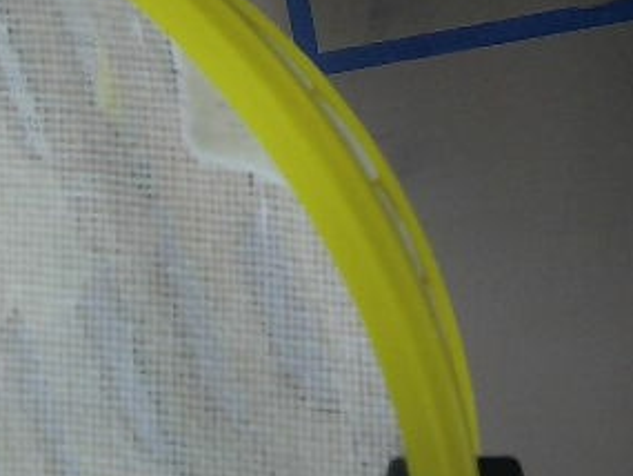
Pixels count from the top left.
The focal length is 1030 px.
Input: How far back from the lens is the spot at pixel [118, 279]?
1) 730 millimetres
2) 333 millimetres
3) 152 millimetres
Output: 3
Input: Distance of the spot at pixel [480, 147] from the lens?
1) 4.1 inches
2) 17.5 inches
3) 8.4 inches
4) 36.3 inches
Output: 2
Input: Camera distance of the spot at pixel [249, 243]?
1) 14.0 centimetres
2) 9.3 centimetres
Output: 1
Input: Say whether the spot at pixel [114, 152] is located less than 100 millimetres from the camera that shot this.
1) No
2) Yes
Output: 1
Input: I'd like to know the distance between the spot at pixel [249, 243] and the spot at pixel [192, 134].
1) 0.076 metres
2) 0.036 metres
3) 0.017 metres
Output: 3
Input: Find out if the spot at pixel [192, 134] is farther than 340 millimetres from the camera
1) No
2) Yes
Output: 1
